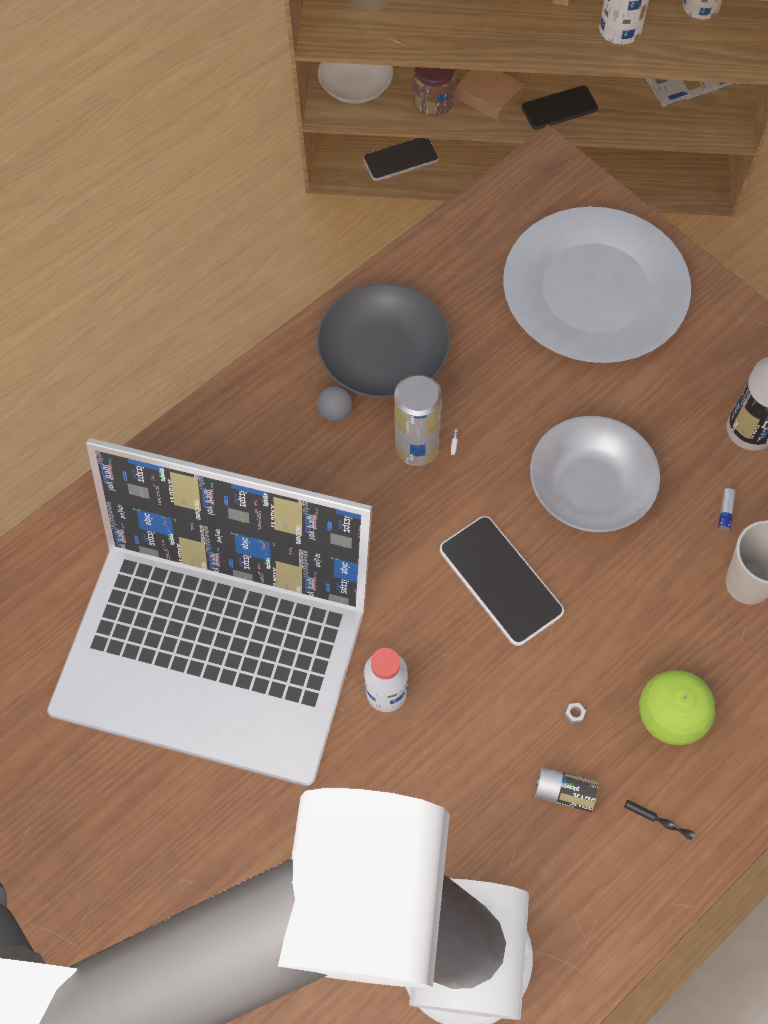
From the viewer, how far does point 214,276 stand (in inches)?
96.92

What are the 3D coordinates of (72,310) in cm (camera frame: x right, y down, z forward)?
(-62.7, -40.6, 243.3)

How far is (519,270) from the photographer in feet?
5.097

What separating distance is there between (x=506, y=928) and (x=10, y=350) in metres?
1.709

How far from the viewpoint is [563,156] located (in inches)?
64.70

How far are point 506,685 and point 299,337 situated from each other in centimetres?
51.6

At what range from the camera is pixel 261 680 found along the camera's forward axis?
52.55 inches

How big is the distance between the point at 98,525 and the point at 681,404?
2.364 ft

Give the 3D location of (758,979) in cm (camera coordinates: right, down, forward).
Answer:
(44.3, 55.3, 142.9)

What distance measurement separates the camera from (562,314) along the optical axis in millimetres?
1535

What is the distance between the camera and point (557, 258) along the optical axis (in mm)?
1570

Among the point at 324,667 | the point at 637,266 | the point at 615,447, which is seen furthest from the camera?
the point at 637,266

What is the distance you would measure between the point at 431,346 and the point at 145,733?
0.584 metres

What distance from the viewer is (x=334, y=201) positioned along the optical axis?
253.5cm

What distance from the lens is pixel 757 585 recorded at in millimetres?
1304

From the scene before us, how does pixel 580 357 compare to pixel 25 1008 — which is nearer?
pixel 25 1008

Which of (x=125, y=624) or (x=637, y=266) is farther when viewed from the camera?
(x=637, y=266)
